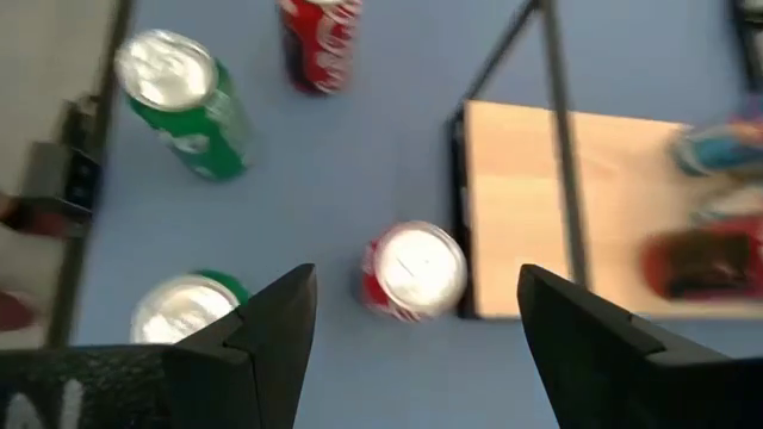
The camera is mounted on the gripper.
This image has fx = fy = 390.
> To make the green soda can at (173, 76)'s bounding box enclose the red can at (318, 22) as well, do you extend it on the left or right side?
right
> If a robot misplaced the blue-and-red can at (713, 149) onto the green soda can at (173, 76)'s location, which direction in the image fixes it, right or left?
right
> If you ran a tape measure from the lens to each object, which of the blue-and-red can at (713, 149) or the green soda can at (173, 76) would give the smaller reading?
the green soda can
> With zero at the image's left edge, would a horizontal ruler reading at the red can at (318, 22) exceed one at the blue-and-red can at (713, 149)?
no
